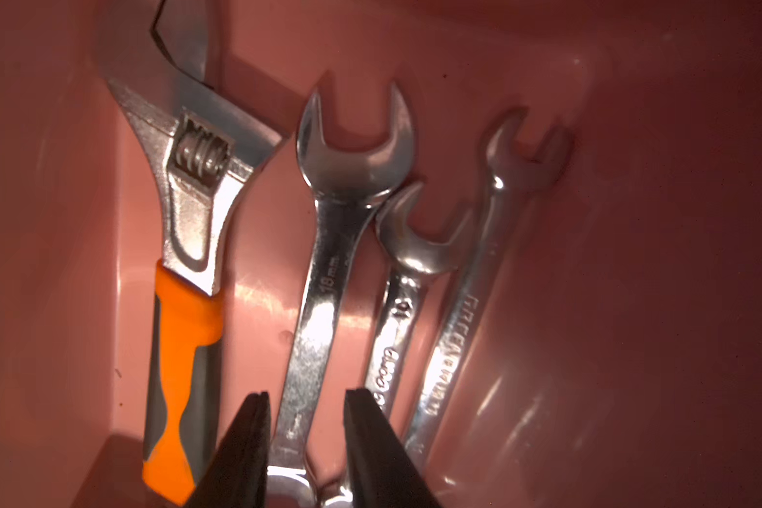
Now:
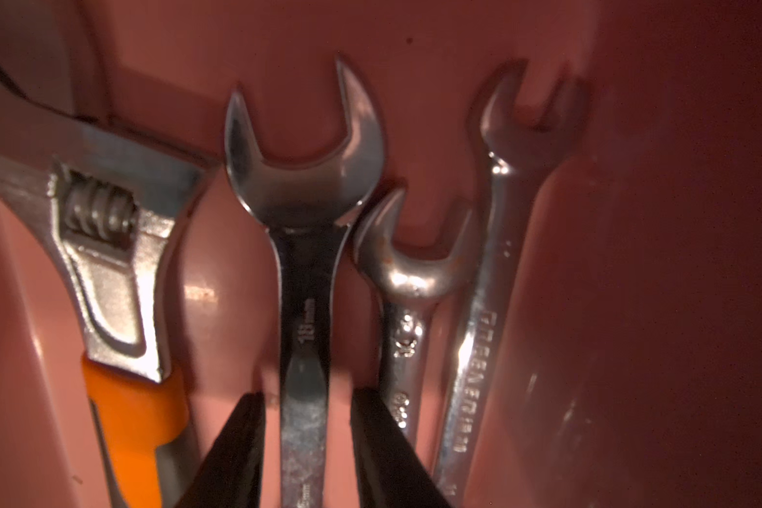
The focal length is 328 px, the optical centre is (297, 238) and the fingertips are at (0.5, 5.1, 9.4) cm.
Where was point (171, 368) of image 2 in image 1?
[220, 287]
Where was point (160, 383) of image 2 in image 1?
[211, 296]
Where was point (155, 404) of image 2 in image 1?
[204, 310]
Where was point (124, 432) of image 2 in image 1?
[176, 327]
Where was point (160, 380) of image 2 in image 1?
[211, 294]
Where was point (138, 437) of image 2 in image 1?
[186, 334]
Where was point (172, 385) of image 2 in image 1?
[219, 300]
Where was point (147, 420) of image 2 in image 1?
[196, 322]
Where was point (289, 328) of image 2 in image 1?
[315, 276]
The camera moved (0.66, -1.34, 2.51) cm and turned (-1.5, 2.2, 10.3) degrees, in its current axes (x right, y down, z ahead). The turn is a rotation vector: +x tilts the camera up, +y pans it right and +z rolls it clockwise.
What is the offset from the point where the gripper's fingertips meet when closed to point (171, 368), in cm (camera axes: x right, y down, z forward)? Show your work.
Match in image 1: (220, 287)
Lens distortion: small
Without the rotation = (220, 287) rotated by (1.5, -2.2, -10.3) degrees = (216, 293)
Disparity in y = 293 − 368 = -75 px
Pixels from centre = 293 − 238 = 55 px
Depth = (focal length × move down − pixels from centre × move ahead) ÷ disparity = (328 × (-1.34) − 55 × 2.51) ÷ (-75) = (-439.52 − 138.05) ÷ (-75) = -577.57 ÷ (-75) = 7.7 cm
Right of the camera ≈ -3.0 cm
Down from the camera ≈ 2.9 cm
From the fingertips = (right, down, depth) − fingertips = (-3.0, 2.9, 7.7) − (0.5, 5.1, 9.4) = (-3.5, -2.2, -1.7) cm
If I closed now, would that point be between the fingertips? no
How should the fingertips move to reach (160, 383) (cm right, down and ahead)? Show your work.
Match in image 1: (211, 296)
Lens distortion: small
Without the rotation = (211, 296) rotated by (1.5, -2.2, -10.3) degrees = (209, 303)
Disparity in y = 303 − 383 = -80 px
Pixels from centre = 303 − 238 = 65 px
Depth = (focal length × move down − pixels from centre × move ahead) ÷ disparity = (328 × (-1.34) − 65 × 2.51) ÷ (-80) = (-439.52 − 163.15) ÷ (-80) = -602.67 ÷ (-80) = 7.5 cm
Right of the camera ≈ -3.2 cm
Down from the camera ≈ 3.1 cm
From the fingertips = (right, down, depth) − fingertips = (-3.2, 3.1, 7.5) − (0.5, 5.1, 9.4) = (-3.7, -2.0, -1.9) cm
If I closed now, would that point be between the fingertips? no
